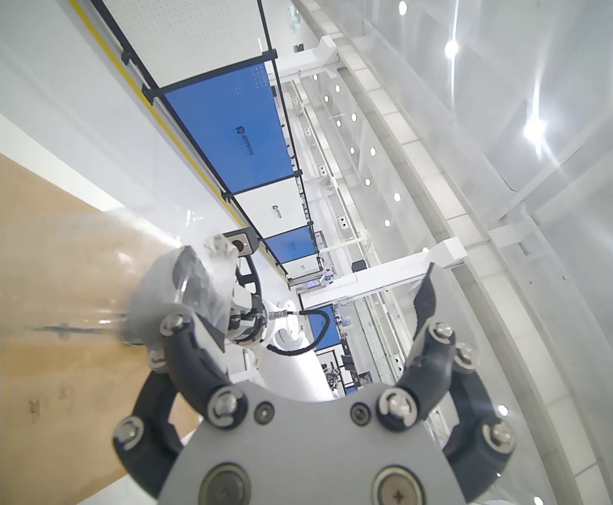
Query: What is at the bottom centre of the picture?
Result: It is a grey robot gripper with black jointed fingers.
Query: Camera-to-point near (x=191, y=281) range?
Result: 9.6 centimeters
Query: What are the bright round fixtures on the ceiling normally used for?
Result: Lighting the room.
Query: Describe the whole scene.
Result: A grey and black robot gripper reaches into view in a bright indoor space, with a tan surface and some clear, shiny material to its left. Behind it are a row of blue and white panels in black frames and part of another robot. The view is tilted, and the ceiling has many small bright lights.
